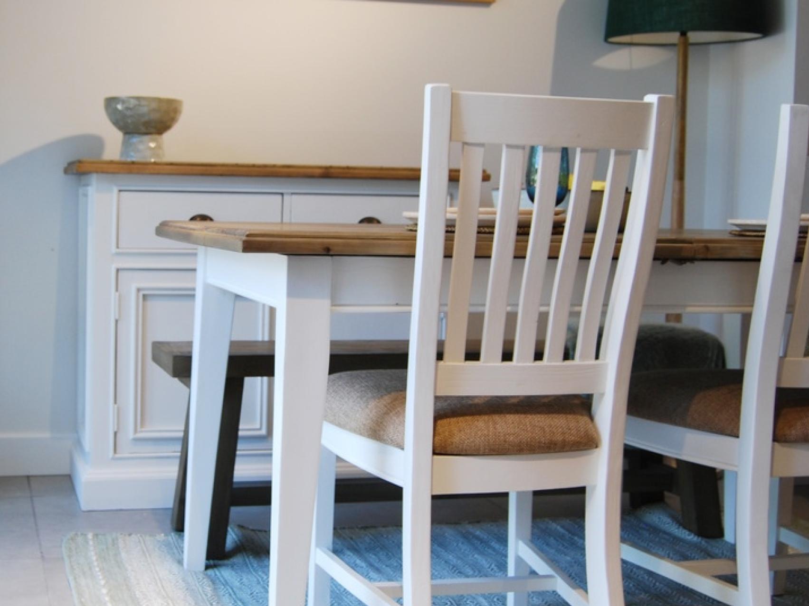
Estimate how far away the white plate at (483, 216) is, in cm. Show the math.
Edges: (402, 216), (565, 216)
Real size ≈ 26.6 cm
Size in the image = 565 - 402 = 163 px
Focal length ≈ 1210 px
Depth = focal length · real size / size in the image = 1210 · 26.6 / 163 = 197.5 cm
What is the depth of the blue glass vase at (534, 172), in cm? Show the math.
Edges: (532, 145), (532, 203)
Real size ≈ 9.1 cm
Size in the image = 203 - 145 = 58 px
Depth = focal length · real size / size in the image = 1210 · 9.1 / 58 = 189.8 cm
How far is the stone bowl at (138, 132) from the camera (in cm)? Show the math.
Edges: (103, 108), (182, 108)
Real size ≈ 19.9 cm
Size in the image = 182 - 103 = 79 px
Depth = focal length · real size / size in the image = 1210 · 19.9 / 79 = 304.8 cm
